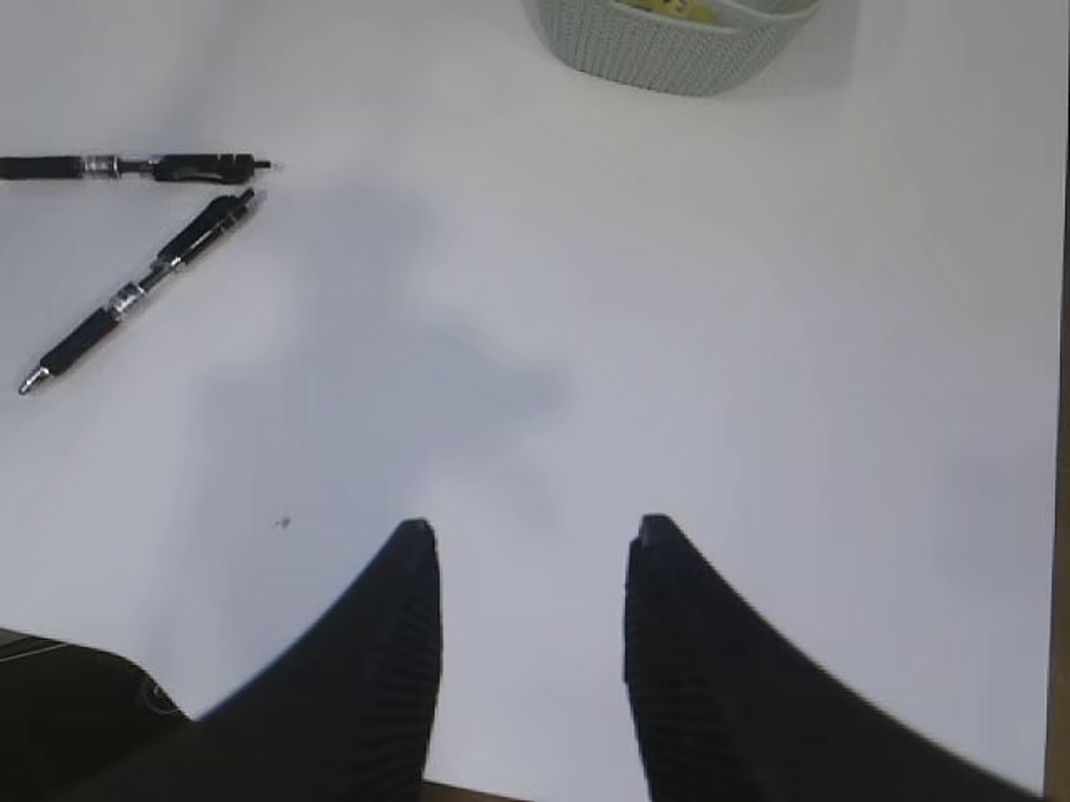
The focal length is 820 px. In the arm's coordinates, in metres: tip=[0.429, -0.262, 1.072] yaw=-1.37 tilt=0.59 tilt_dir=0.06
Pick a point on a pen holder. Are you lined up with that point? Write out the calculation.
Pen holder: at (622, 42)
Where the gripper would land: (463, 508)
Offset right in the picture ≈ 0.080 m
Offset up in the picture ≈ 0.240 m
Picture right, in the arm's axes = (cos(yaw), sin(yaw)) = (cos(-1.37), sin(-1.37)) = (0.199, -0.980)
Picture up, in the arm's axes = (-sin(yaw), cos(yaw)) = (0.980, 0.199)
Move = offset right × picture right + offset up × picture up = 0.080 × (0.199, -0.980) + 0.240 × (0.980, 0.199) = (0.251, -0.031) m
Target = tip + move = (0.429, -0.262) + (0.251, -0.031) = (0.680, -0.293) m
Distance to move = √(0.251² + (-0.031)²) = 0.253 m
Lined up (within 0.02 m)? 0.253 ≥ 0.02, so no
